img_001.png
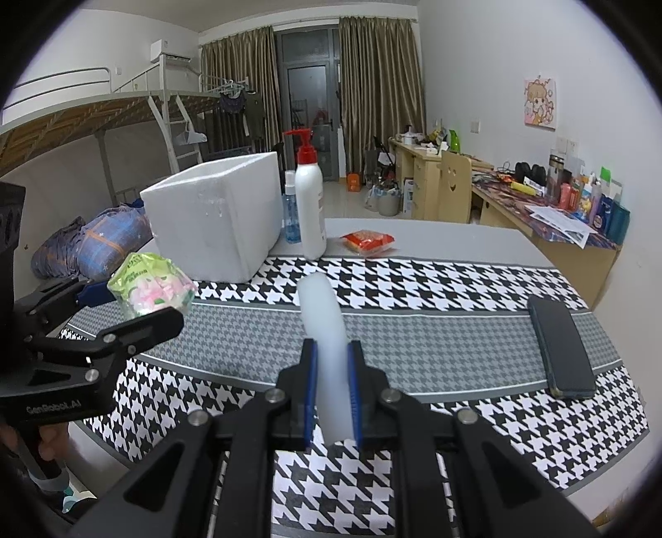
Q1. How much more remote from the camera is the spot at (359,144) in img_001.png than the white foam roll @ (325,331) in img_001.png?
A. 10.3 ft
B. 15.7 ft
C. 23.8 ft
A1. A

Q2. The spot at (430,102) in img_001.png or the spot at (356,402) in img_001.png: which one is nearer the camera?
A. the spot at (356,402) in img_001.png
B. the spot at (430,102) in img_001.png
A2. A

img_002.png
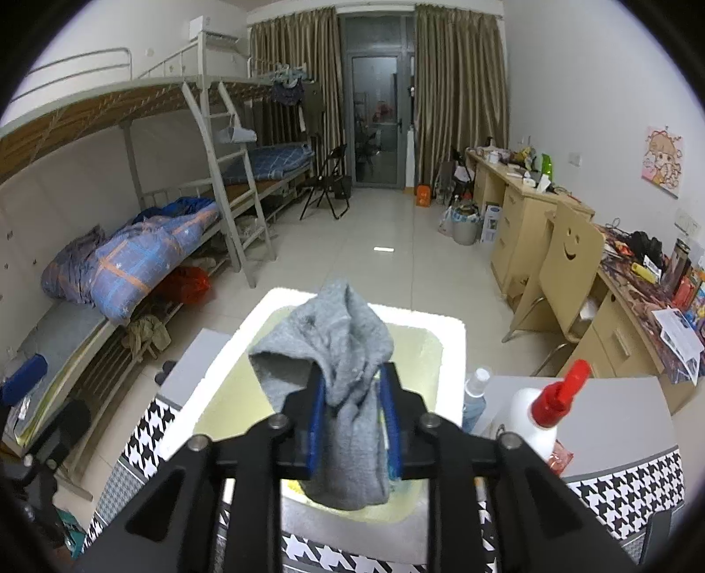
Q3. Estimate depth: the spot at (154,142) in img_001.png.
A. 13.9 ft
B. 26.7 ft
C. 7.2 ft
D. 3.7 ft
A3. C

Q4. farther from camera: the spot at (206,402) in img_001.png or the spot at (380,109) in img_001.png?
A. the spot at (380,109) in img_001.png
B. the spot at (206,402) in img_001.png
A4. A

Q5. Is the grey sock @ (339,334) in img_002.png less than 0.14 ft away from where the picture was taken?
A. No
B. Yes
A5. A

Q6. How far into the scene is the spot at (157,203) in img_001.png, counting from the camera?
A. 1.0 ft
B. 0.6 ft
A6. A

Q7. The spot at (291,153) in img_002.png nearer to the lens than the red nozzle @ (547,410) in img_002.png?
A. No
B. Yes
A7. A

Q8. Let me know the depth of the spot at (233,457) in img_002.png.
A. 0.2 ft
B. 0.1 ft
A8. A

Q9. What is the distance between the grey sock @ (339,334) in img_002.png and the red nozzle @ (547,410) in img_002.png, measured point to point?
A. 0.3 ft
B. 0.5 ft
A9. B

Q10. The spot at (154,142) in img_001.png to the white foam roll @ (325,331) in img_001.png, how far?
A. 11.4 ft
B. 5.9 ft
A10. A

